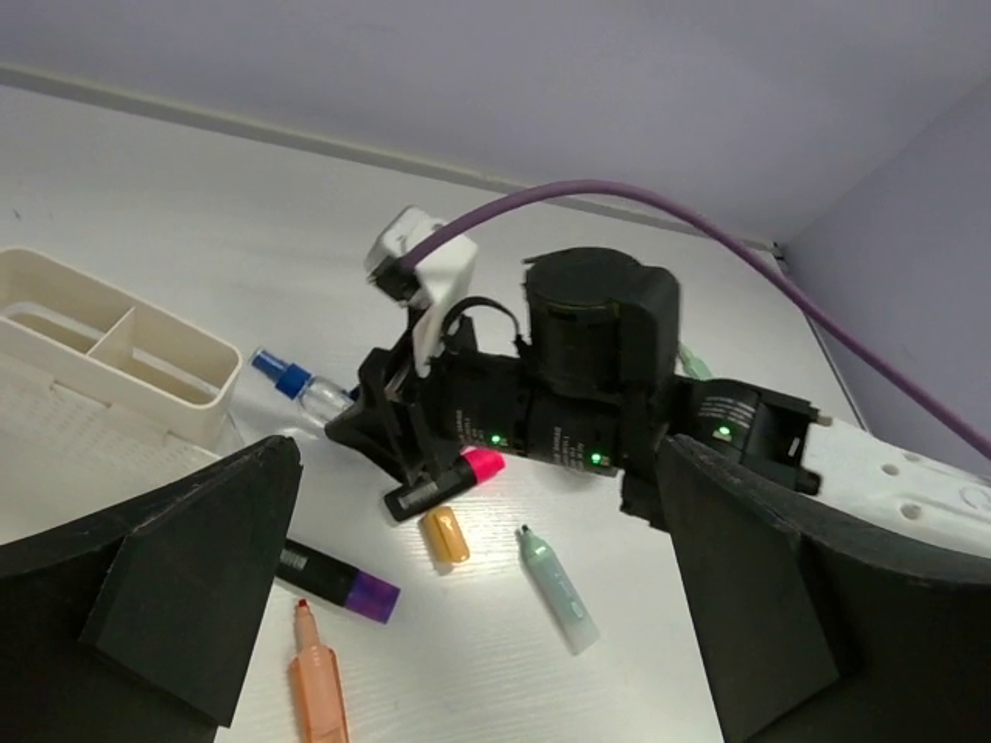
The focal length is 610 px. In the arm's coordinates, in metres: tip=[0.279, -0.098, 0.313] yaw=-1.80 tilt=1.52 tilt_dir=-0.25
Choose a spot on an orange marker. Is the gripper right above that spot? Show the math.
Orange marker: at (315, 681)
Spot straight below the gripper: (281, 665)
Offset right in the picture ≈ 0.020 m
Offset up in the picture ≈ -0.009 m
Picture right, in the arm's axes = (cos(yaw), sin(yaw)) = (cos(-1.80), sin(-1.80)) = (-0.227, -0.974)
Picture up, in the arm's axes = (-sin(yaw), cos(yaw)) = (0.974, -0.227)
Move = offset right · picture right + offset up · picture up = 0.020 · (-0.227, -0.974) + (-0.009) · (0.974, -0.227) = (-0.013, -0.017) m
Target = tip + move = (0.279, -0.098) + (-0.013, -0.017) = (0.266, -0.115) m
Length of the move = √((-0.013)² + (-0.017)²) = 0.021 m
Lined up (within 0.02 m)? 0.021 ≥ 0.02, so no
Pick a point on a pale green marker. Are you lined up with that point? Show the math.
Pale green marker: at (558, 588)
Spot straight below the gripper: (281, 665)
Offset right in the picture ≈ 0.193 m
Offset up in the picture ≈ 0.069 m
Picture right, in the arm's axes = (cos(yaw), sin(yaw)) = (cos(-1.80), sin(-1.80)) = (-0.227, -0.974)
Picture up, in the arm's axes = (-sin(yaw), cos(yaw)) = (0.974, -0.227)
Move = offset right · picture right + offset up · picture up = 0.193 · (-0.227, -0.974) + 0.069 · (0.974, -0.227) = (0.023, -0.204) m
Target = tip + move = (0.279, -0.098) + (0.023, -0.204) = (0.302, -0.302) m
Length of the move = √(0.023² + (-0.204)²) = 0.205 m
Lined up (within 0.02 m)? 0.205 ≥ 0.02, so no
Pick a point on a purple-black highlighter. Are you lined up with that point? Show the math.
Purple-black highlighter: at (338, 576)
Spot straight below the gripper: (281, 665)
Offset right in the picture ≈ 0.023 m
Offset up in the picture ≈ 0.054 m
Picture right, in the arm's axes = (cos(yaw), sin(yaw)) = (cos(-1.80), sin(-1.80)) = (-0.227, -0.974)
Picture up, in the arm's axes = (-sin(yaw), cos(yaw)) = (0.974, -0.227)
Move = offset right · picture right + offset up · picture up = 0.023 · (-0.227, -0.974) + 0.054 · (0.974, -0.227) = (0.047, -0.035) m
Target = tip + move = (0.279, -0.098) + (0.047, -0.035) = (0.326, -0.133) m
Length of the move = √(0.047² + (-0.035)²) = 0.059 m
Lined up (within 0.02 m)? 0.059 ≥ 0.02, so no
